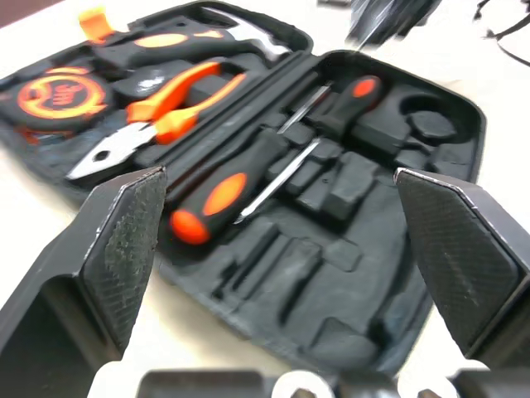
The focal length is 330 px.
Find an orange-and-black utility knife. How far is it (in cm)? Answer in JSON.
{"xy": [65, 99], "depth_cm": 21.8}
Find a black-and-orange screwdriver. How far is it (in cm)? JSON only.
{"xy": [216, 202], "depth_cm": 18.1}
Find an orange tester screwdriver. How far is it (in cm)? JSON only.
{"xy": [153, 119], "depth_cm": 21.7}
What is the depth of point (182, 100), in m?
0.247
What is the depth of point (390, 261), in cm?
18.9
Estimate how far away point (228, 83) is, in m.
0.253
